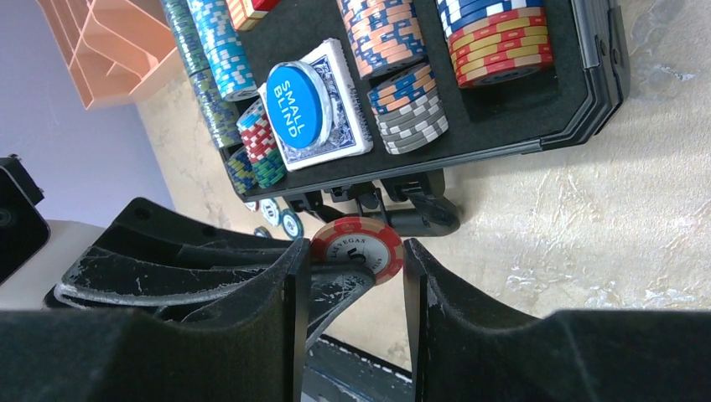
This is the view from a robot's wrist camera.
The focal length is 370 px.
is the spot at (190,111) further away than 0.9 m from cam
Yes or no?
no

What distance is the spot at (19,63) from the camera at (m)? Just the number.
0.601

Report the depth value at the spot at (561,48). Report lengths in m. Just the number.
0.135

